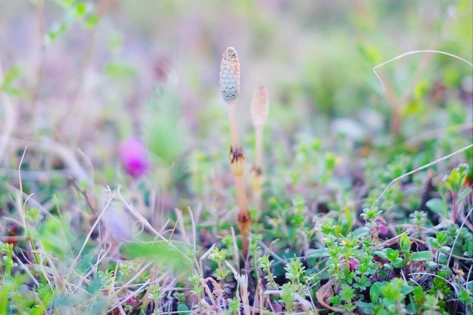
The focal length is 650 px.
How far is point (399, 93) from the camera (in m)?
0.445
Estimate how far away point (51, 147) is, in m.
0.409
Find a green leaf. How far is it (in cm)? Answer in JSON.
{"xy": [157, 253], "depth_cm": 26.3}
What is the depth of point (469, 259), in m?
0.301
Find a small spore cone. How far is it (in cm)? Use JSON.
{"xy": [230, 75], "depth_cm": 29.5}
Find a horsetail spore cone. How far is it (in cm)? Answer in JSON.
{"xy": [235, 148], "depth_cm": 31.3}
